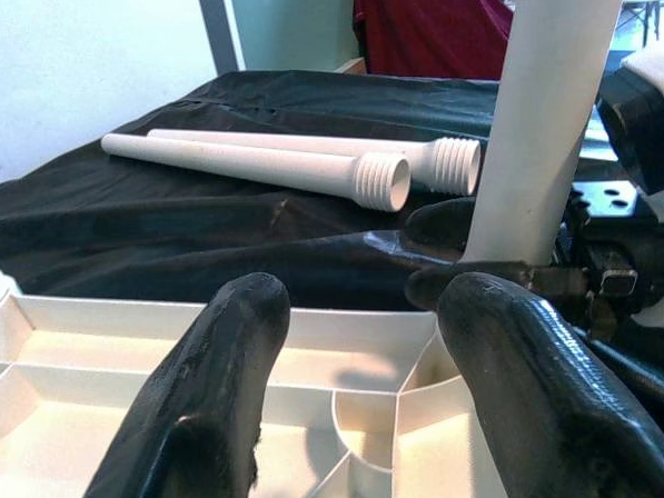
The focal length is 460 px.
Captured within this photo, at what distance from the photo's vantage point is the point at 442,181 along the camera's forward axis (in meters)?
0.412

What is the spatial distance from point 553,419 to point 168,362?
55 millimetres

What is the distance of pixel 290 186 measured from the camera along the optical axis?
0.450m

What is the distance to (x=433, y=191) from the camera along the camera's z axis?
42.5 centimetres

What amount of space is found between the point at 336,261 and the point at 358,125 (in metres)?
0.342

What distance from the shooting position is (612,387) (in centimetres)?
6.1

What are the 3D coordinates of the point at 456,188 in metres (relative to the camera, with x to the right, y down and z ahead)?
(0.113, -0.055, 0.409)

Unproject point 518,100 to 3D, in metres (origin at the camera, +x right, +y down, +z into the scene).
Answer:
(0.074, -0.058, 0.177)

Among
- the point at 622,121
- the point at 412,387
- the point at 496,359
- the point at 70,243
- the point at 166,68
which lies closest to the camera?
the point at 496,359

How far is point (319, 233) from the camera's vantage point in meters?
0.387

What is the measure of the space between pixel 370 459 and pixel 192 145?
398 mm

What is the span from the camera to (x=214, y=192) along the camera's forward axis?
46.4 cm

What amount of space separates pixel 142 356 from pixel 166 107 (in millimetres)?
535

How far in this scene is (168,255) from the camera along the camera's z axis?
0.374 metres

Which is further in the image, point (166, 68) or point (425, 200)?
point (166, 68)

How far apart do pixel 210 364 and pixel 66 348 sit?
0.259 meters

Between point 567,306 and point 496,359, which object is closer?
point 496,359

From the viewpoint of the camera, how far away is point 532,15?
0.162 metres

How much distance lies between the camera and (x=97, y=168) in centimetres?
53.9

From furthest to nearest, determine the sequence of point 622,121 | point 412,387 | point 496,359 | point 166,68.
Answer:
point 166,68
point 412,387
point 622,121
point 496,359

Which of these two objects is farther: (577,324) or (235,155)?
(235,155)

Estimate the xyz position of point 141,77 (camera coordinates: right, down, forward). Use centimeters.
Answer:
(-29.8, -26.9, 69.9)

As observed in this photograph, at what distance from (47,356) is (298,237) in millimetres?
198
